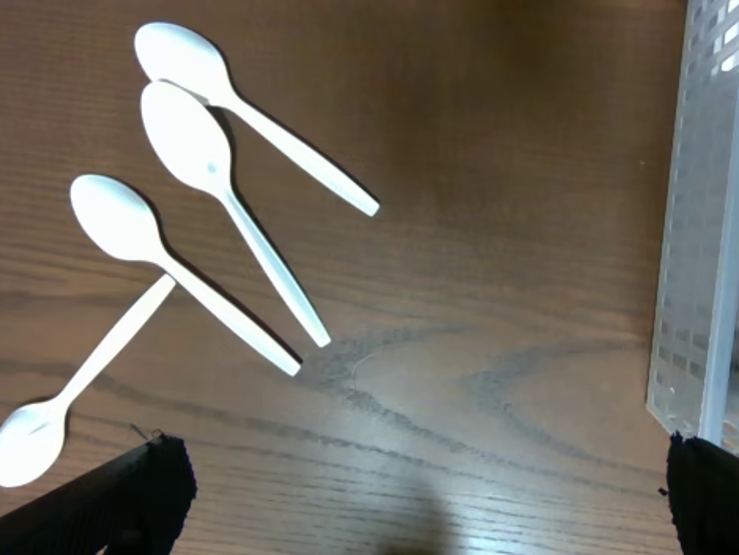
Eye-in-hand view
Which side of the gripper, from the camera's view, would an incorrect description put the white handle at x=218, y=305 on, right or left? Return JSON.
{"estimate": "right"}
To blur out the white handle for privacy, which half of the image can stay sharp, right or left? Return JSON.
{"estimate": "right"}
